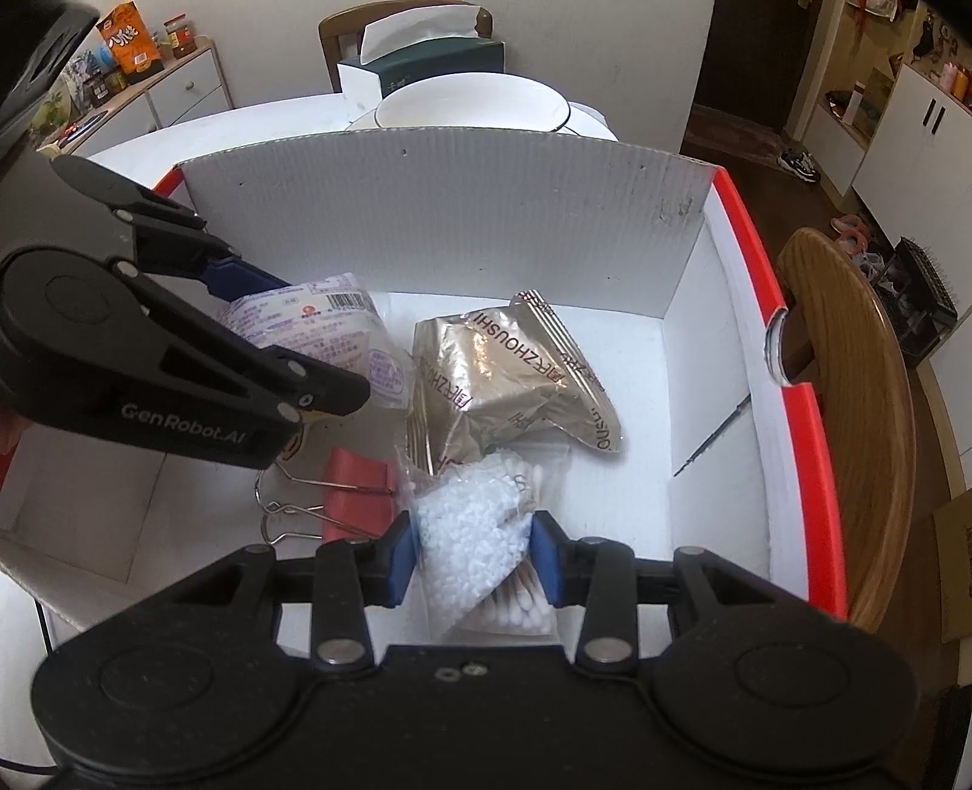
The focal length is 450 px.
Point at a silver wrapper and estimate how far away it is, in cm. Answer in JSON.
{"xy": [501, 374], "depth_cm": 17.9}
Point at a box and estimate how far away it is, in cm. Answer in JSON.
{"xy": [410, 64], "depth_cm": 30.6}
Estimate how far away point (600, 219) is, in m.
0.19
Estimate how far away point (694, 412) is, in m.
0.18
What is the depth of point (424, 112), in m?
0.24
